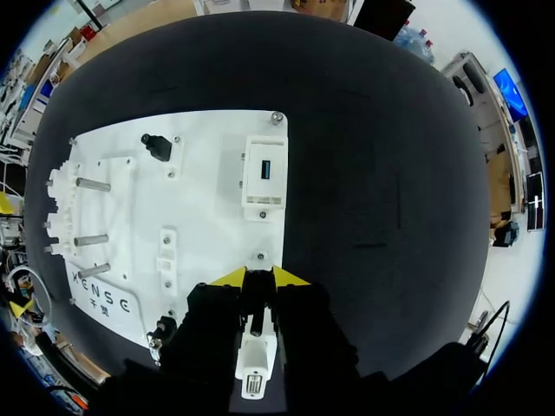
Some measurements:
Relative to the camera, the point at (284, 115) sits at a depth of 13.5 cm.
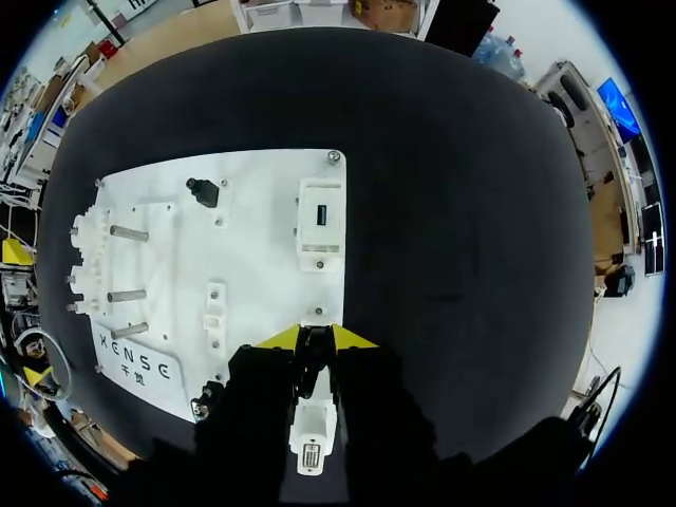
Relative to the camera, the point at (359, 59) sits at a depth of 17.6 cm.
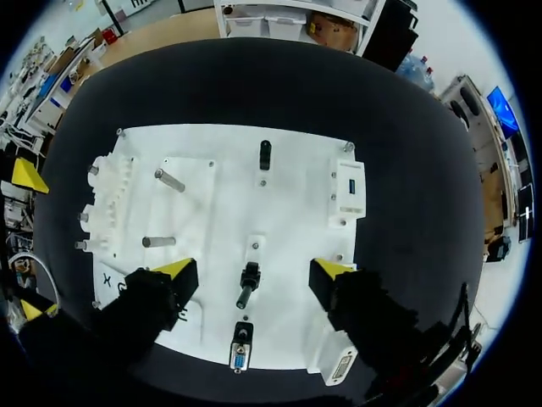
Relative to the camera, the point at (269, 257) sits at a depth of 14.2 cm.
